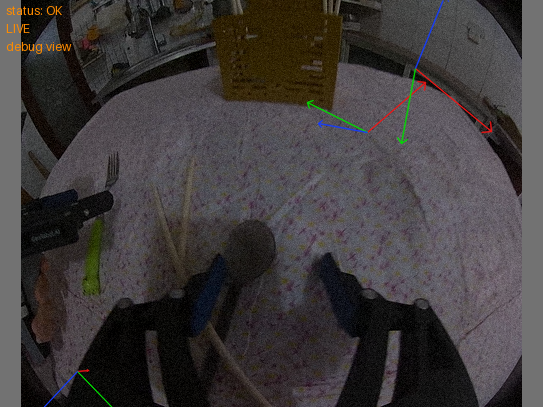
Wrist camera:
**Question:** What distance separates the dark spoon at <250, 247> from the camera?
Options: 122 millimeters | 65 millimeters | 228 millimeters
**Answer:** 122 millimeters

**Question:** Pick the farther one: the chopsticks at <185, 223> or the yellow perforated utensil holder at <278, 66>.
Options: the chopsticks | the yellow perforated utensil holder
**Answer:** the yellow perforated utensil holder

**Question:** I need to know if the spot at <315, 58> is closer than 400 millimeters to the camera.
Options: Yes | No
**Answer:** Yes

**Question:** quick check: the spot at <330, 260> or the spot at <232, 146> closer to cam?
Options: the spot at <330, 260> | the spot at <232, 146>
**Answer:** the spot at <330, 260>

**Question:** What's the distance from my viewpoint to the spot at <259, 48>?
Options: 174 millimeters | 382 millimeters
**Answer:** 174 millimeters

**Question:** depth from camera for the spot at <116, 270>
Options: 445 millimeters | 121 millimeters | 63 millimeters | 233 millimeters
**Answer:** 121 millimeters

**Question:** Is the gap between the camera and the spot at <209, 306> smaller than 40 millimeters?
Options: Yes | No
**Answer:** No

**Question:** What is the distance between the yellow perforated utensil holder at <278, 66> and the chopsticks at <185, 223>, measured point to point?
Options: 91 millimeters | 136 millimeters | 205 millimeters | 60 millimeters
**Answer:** 205 millimeters

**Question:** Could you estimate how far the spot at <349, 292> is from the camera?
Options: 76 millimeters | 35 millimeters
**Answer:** 76 millimeters

